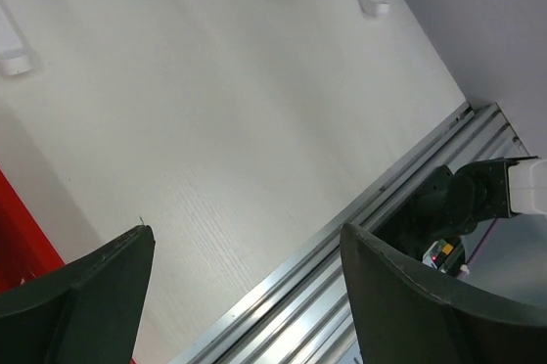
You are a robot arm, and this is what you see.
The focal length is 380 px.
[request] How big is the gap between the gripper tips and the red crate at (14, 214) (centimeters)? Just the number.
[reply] 20.6
